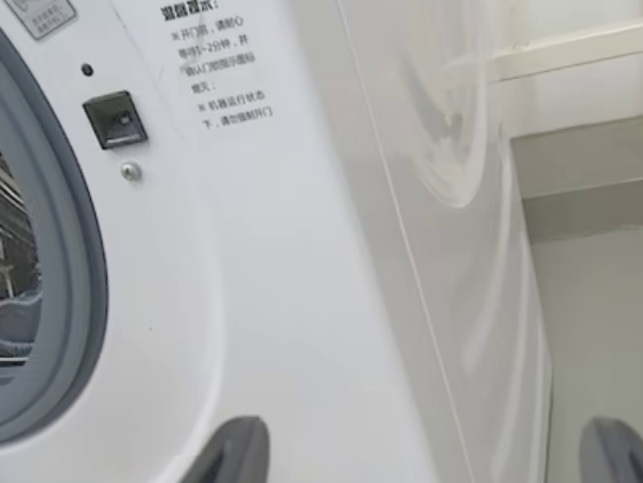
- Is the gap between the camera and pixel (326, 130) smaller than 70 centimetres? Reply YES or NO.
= YES
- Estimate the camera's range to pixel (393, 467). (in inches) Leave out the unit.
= 14.9
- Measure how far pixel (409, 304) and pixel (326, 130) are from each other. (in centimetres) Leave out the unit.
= 10.0
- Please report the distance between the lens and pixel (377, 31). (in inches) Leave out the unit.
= 14.1
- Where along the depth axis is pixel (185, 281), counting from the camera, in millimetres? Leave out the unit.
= 376
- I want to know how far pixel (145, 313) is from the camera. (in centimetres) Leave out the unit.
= 39.6
